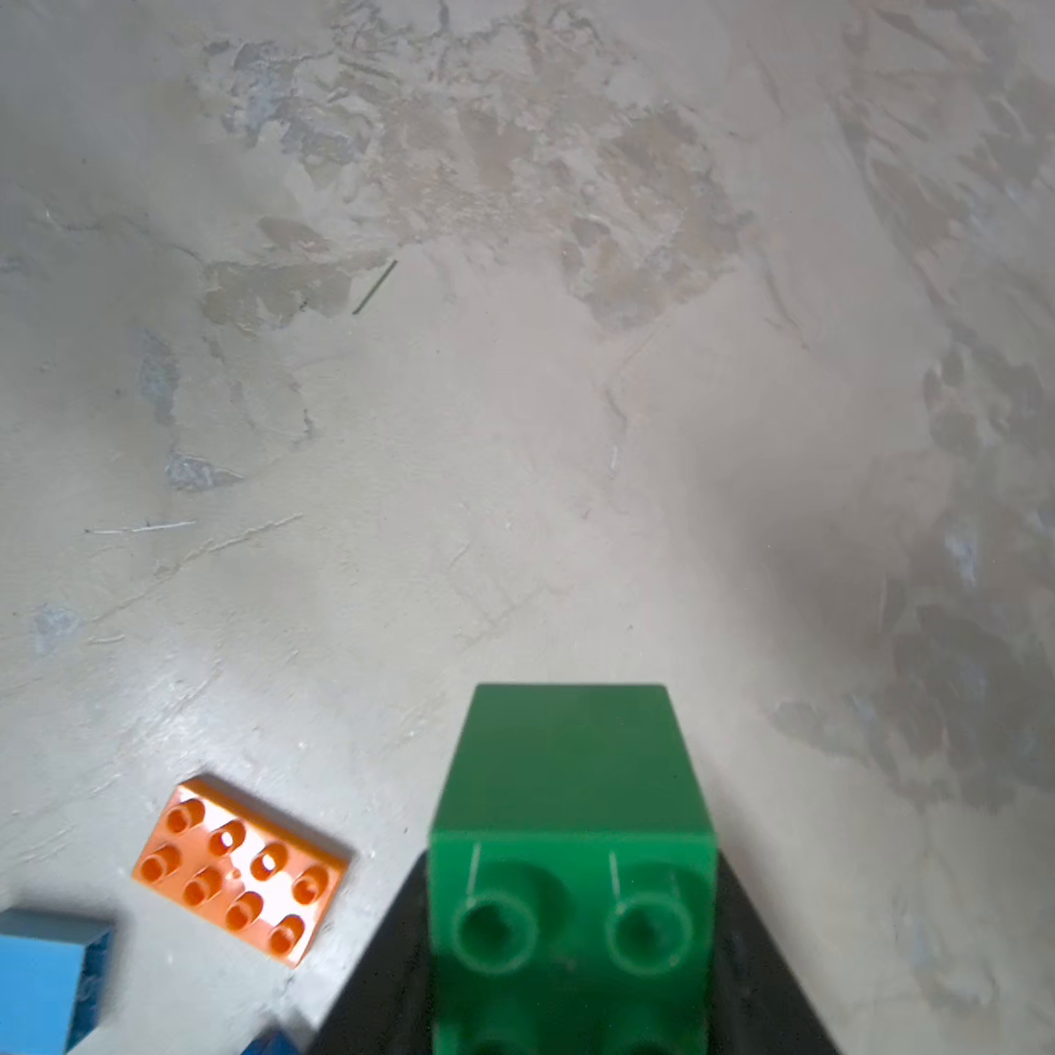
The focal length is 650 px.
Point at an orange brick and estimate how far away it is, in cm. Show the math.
Position in the image: (241, 885)
Endpoints: (157, 824), (324, 913)
Span in the image = √((324 − 157)² + (913 − 824)²) = 189 px
Actual span ≈ 6.2 cm
Depth = focal length × actual span ÷ span in the image = 650 × 6.2 ÷ 189 = 21.3 cm
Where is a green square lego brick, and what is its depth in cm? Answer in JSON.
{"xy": [574, 854], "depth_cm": 7.7}
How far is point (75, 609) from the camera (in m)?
0.239
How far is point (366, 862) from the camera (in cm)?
23.1
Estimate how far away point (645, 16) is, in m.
0.283
